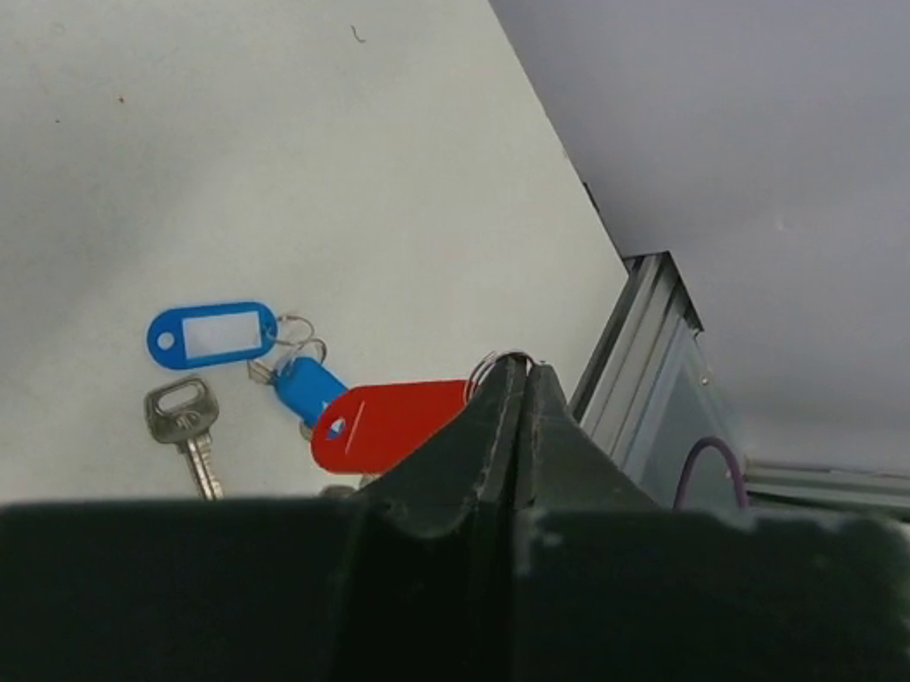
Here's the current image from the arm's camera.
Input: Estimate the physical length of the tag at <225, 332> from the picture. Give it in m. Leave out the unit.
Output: 0.048
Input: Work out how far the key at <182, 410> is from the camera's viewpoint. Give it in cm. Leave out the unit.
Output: 24.1
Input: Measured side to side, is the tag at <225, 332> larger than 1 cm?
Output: Yep.
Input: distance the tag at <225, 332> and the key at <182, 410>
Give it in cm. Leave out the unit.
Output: 3.2
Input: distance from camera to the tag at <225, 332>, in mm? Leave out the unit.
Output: 256
